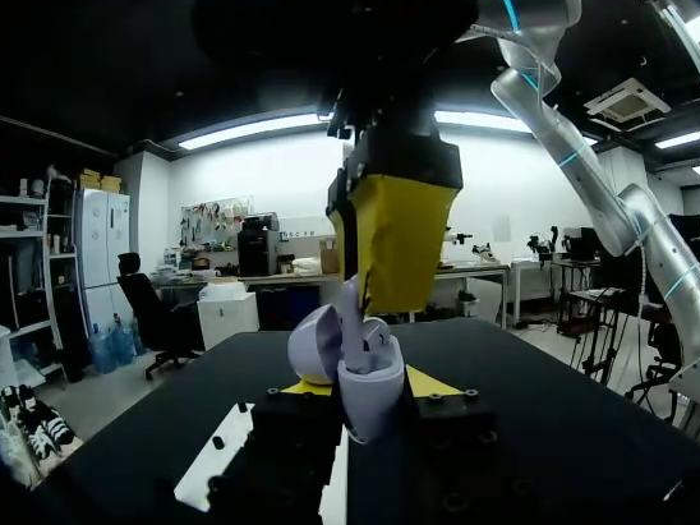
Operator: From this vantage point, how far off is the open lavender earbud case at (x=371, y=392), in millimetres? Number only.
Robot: 84
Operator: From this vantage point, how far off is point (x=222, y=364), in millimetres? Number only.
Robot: 472
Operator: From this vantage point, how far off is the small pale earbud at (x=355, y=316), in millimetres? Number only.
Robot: 82
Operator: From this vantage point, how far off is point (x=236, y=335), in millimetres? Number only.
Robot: 674
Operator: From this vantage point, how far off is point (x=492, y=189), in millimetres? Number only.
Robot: 2970
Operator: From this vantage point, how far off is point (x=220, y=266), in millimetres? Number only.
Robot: 3131
